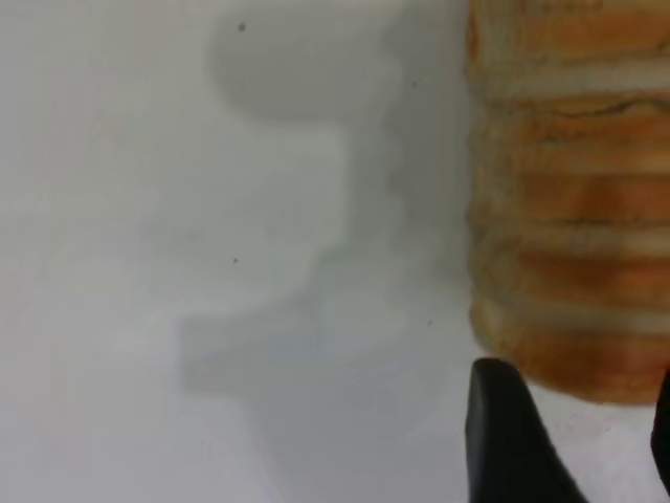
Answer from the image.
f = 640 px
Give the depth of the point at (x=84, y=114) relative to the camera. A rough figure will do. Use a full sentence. The scene depth at the point at (x=84, y=114) is 18 cm.
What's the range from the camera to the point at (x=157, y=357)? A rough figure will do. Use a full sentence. From where the picture was taken, the point at (x=157, y=357) is about 19 cm away.
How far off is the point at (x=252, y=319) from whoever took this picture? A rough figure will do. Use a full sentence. The point at (x=252, y=319) lies at roughly 19 cm from the camera.
